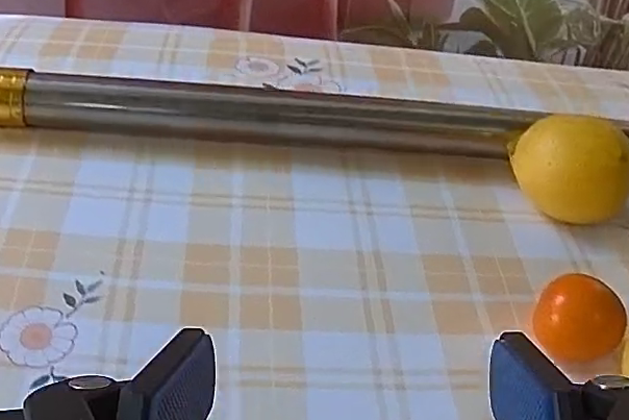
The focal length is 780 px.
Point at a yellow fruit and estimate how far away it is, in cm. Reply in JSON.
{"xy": [573, 165], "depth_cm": 36.4}
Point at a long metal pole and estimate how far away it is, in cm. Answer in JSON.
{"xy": [18, 99], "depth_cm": 37.2}
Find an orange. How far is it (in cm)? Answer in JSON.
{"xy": [579, 320], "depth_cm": 30.0}
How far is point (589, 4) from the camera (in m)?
0.824
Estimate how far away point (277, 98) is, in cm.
39.6
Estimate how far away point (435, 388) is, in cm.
29.3
